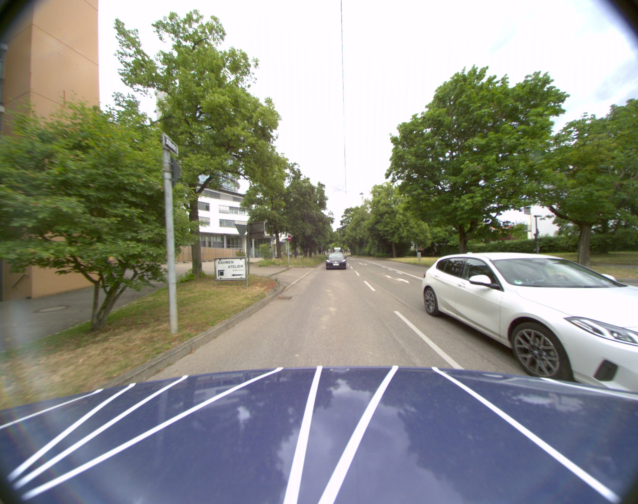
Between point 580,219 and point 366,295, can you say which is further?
point 580,219

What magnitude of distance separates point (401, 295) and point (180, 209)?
24.6 ft

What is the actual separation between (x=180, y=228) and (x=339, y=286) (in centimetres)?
760

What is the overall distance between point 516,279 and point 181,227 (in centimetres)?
699

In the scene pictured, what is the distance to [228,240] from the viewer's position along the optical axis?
70.9 m

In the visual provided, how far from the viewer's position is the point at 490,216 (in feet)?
51.3

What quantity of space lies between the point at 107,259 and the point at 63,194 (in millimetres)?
1036

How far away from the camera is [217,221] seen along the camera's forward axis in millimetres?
55212

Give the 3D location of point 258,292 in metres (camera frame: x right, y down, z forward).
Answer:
(-2.25, 1.39, 8.08)

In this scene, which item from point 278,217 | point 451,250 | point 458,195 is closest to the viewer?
point 458,195

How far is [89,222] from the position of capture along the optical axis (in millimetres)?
3768

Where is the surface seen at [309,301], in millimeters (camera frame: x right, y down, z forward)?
(-354, 1610, 7621)

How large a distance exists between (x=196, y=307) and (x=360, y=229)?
5334cm

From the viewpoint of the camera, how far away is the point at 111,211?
151 inches

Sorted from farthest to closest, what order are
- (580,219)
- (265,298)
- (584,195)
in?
(580,219)
(584,195)
(265,298)

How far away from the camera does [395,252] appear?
38593 millimetres

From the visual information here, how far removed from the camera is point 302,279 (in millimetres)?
13402

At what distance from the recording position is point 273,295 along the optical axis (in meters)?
8.17

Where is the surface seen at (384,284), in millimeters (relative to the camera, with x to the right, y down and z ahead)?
(3195, 1512, 11180)

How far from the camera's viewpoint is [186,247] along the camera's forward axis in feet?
17.6

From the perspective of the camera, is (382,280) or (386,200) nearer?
(382,280)

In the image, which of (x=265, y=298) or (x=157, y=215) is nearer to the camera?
(x=157, y=215)

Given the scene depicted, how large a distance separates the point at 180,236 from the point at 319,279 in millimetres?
9154
